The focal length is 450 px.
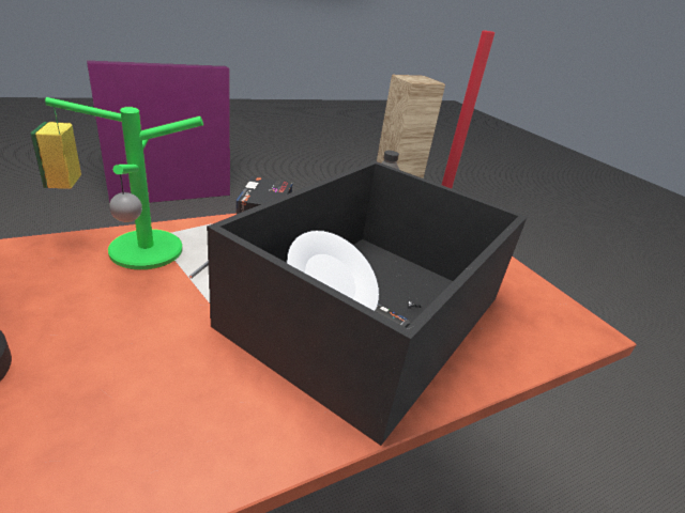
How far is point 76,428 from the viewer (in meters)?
0.499

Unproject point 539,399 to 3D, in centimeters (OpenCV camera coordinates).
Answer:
(79.2, 57.3, 180.0)

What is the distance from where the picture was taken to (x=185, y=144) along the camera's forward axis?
8.801 feet

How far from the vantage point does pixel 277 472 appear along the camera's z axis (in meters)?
0.485

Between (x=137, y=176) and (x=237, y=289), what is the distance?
285 mm

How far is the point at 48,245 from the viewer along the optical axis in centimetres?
78.4

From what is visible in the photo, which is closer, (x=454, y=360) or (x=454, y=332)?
(x=454, y=332)

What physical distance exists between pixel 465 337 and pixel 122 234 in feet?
2.051

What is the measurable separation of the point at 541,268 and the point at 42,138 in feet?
8.589

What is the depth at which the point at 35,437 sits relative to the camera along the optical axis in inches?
19.05

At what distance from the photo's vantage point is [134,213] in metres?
0.645

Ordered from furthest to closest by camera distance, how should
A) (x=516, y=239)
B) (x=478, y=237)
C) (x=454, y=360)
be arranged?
(x=478, y=237)
(x=516, y=239)
(x=454, y=360)

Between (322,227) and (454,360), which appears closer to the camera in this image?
(454,360)

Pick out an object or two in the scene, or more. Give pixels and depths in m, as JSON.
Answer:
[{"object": "sponge", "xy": [56, 155], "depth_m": 0.685}, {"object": "ball", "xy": [125, 207], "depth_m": 0.635}]

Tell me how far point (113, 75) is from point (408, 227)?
2156 mm

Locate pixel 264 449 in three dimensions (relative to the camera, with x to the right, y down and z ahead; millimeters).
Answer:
(-88, 218, 507)

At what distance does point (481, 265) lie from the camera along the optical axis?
1.900 feet

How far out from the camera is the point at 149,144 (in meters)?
2.586
